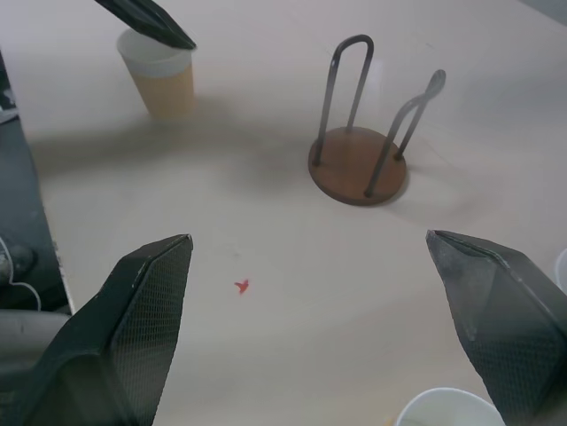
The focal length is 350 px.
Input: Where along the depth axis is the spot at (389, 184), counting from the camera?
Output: roughly 36.2 cm
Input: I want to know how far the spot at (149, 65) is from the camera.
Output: roughly 34.2 cm
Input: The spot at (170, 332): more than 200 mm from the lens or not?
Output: no
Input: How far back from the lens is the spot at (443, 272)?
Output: roughly 9.4 cm
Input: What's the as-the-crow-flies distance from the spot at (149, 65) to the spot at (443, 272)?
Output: roughly 34.2 cm
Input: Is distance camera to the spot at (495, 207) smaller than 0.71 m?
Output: yes
